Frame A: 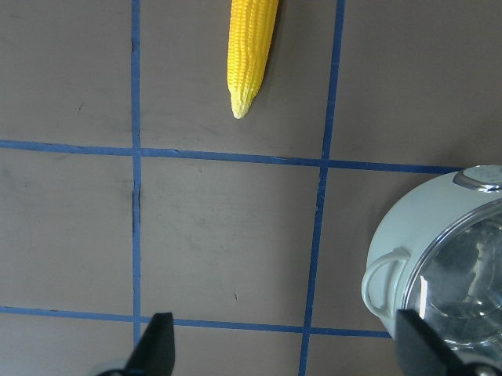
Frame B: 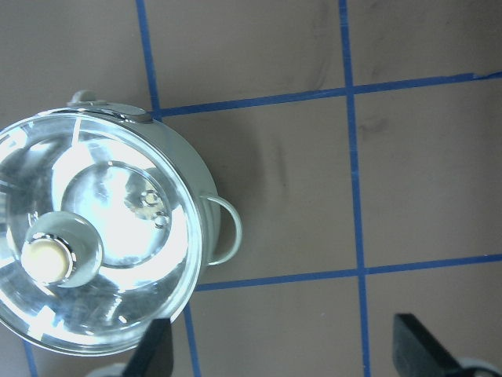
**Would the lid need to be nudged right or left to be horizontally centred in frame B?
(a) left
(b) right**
(b) right

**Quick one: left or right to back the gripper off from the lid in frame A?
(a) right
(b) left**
(b) left

